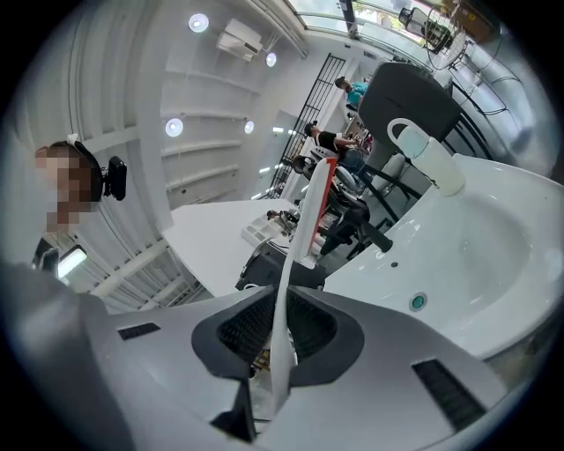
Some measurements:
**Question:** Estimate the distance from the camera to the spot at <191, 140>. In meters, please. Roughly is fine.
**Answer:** Around 4.1 m.

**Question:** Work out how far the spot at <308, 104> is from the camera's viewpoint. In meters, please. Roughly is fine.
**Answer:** Its depth is about 4.4 m.

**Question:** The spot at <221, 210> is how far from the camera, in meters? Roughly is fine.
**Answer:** Somewhere near 3.6 m.

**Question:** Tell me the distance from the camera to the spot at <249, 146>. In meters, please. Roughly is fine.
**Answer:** It's roughly 6.2 m from the lens.

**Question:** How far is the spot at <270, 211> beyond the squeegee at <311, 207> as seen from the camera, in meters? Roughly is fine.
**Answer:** It's 3.0 m farther away.

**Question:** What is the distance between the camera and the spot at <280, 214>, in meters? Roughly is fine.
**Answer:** The depth is 3.0 m.

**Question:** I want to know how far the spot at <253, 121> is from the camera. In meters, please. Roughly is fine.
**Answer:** 5.5 m or so.

